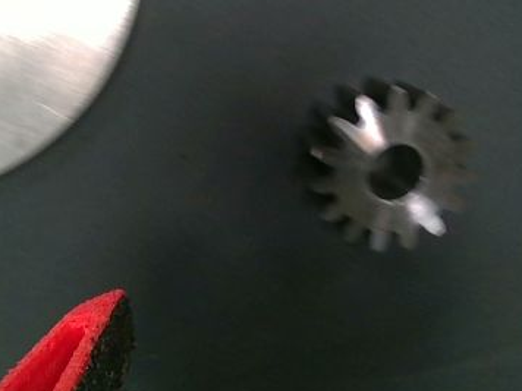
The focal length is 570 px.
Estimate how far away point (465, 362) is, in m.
0.188
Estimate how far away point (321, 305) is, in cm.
17.4
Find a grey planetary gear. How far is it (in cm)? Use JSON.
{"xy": [393, 157], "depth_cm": 16.3}
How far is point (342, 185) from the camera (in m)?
0.159
